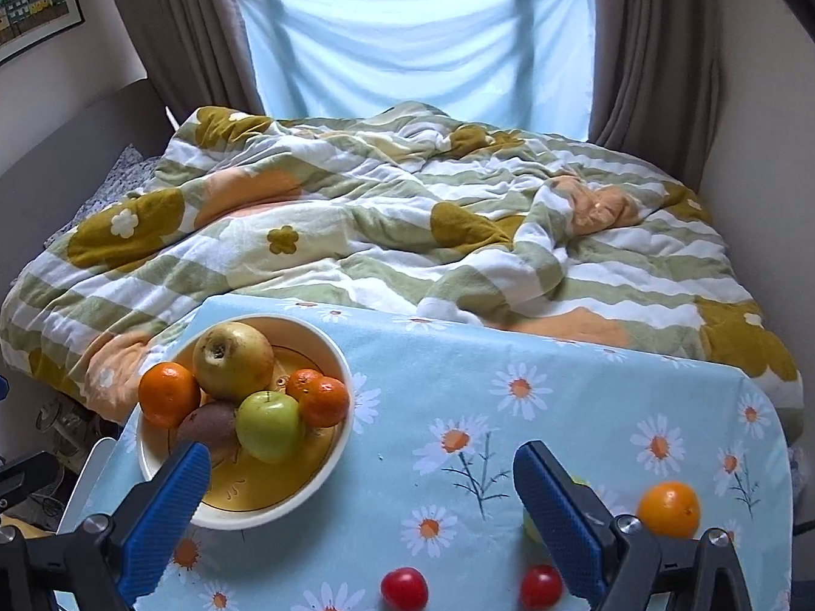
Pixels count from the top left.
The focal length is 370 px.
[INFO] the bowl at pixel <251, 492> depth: 10.7 in
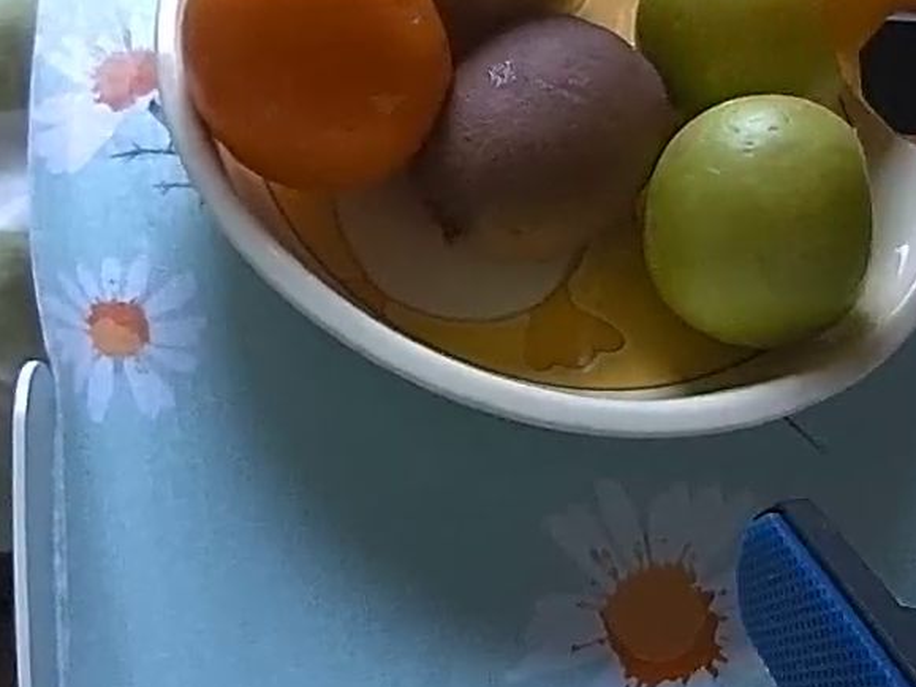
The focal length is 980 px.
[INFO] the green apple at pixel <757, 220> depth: 6.7 in
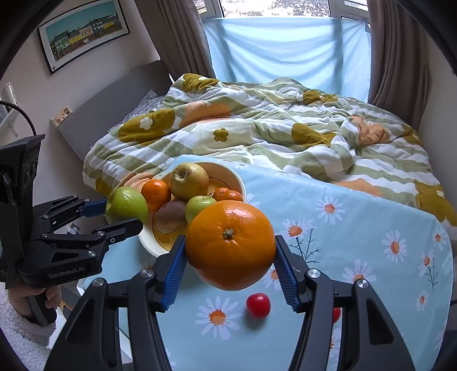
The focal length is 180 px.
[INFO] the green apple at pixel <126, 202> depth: 6.1 in
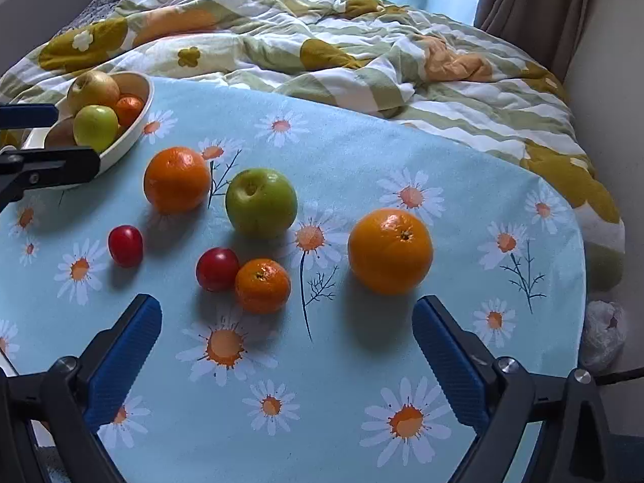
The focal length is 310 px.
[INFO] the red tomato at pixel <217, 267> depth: 7.9 in
